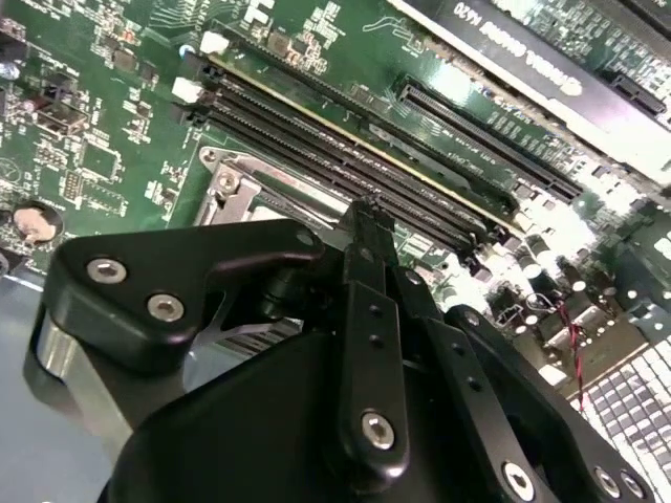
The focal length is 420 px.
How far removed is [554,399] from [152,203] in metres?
0.186

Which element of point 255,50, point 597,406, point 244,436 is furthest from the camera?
point 597,406

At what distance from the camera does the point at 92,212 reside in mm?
208

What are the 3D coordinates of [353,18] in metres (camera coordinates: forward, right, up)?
(0.153, 0.007, 0.086)

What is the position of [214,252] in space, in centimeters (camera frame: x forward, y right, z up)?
(9.1, -2.6, -0.1)

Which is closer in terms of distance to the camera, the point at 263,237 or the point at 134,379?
the point at 134,379

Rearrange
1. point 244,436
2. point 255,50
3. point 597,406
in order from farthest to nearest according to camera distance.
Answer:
point 597,406 > point 255,50 > point 244,436

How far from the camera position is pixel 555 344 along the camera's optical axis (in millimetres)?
216

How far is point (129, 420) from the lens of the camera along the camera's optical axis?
0.063m

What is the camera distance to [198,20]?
0.157 meters

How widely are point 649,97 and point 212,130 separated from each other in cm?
17.4

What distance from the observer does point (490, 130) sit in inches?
6.66

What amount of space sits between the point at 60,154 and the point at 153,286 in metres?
0.159

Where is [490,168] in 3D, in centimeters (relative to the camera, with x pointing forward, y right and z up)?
(18.2, 6.9, 3.5)

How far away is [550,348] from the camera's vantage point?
0.712 ft

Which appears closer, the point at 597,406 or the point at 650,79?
the point at 650,79

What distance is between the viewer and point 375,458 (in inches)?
2.38

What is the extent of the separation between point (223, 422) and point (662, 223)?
207mm

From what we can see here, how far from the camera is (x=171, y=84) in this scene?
171 millimetres

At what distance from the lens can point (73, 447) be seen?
0.184 meters

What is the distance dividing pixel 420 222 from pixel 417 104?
56 mm

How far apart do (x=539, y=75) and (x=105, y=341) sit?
106mm

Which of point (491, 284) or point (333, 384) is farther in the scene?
point (491, 284)
